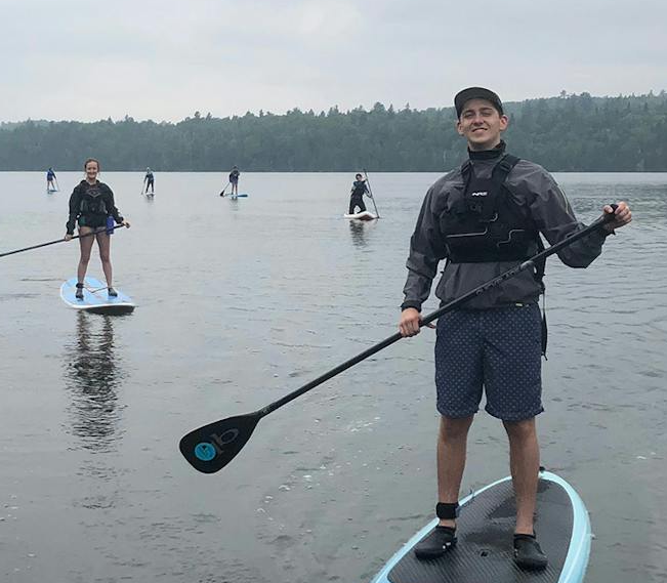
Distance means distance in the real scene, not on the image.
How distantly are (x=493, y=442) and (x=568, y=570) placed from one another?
3769mm

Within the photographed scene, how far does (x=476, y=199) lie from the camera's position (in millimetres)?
6001

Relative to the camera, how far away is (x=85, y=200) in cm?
1655

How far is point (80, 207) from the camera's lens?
648 inches

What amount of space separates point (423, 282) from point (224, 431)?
1746 millimetres

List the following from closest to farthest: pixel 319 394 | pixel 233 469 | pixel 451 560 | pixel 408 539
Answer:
1. pixel 451 560
2. pixel 408 539
3. pixel 233 469
4. pixel 319 394

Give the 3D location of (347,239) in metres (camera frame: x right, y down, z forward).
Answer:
(0.43, -1.78, 34.99)

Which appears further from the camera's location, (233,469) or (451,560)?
(233,469)

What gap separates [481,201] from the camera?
5.99m

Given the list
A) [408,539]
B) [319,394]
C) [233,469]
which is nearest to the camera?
[408,539]

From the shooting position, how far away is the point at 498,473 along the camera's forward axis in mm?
8452

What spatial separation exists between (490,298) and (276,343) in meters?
8.38

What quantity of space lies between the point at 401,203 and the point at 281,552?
60636mm

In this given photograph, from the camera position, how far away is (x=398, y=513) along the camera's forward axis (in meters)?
7.51

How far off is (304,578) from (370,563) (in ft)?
1.60

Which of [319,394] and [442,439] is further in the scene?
[319,394]

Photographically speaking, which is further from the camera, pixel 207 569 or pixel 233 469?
pixel 233 469

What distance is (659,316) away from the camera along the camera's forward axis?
679 inches

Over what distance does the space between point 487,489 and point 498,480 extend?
1125mm

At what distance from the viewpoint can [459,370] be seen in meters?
6.04

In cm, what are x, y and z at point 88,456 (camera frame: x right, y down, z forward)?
(-209, 141, 852)

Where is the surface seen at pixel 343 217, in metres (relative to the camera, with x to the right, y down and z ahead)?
(0.42, -3.60, 50.02)

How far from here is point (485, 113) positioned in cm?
600
